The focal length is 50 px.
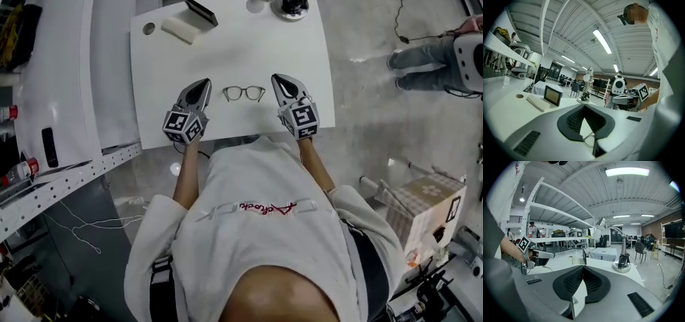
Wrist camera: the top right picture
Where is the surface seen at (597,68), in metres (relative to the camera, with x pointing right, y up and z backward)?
(1.398, 1.081, -4.587)

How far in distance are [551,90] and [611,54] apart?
2.97m

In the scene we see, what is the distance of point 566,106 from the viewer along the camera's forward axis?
1.059ft

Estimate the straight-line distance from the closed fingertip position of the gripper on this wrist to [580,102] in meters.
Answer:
0.41

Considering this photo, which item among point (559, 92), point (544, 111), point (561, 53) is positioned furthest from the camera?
point (561, 53)

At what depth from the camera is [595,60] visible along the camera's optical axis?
11.261 feet

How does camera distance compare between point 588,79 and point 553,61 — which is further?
point 553,61

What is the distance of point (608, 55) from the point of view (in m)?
2.41

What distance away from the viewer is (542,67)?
208.4cm

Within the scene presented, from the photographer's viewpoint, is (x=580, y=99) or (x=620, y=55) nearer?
(x=580, y=99)

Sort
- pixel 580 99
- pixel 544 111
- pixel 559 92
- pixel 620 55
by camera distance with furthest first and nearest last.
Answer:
pixel 620 55, pixel 580 99, pixel 559 92, pixel 544 111

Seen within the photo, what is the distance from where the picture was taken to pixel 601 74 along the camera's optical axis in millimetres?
4782

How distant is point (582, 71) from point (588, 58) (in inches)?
79.33

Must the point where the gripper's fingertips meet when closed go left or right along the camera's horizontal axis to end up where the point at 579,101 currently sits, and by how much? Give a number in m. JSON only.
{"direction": "left", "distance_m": 0.054}

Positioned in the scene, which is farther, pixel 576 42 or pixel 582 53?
pixel 582 53

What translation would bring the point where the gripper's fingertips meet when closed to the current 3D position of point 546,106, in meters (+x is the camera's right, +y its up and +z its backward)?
(-0.221, -0.105, -0.101)

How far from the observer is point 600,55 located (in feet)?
8.62

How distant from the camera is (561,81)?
4231mm

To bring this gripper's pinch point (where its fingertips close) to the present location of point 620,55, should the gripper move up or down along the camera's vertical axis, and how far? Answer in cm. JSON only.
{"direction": "up", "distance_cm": 132.1}

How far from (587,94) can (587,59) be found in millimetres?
3171

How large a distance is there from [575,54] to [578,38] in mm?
1514

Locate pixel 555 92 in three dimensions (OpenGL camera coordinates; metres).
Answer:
(-0.195, -0.092, -0.297)

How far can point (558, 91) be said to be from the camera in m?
0.30

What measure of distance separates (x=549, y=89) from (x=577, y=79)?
456.8 centimetres

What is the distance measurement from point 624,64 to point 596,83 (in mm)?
2892

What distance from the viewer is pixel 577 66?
501.4 centimetres

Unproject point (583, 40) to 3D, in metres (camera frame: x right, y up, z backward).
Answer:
(0.005, 1.882, -1.879)
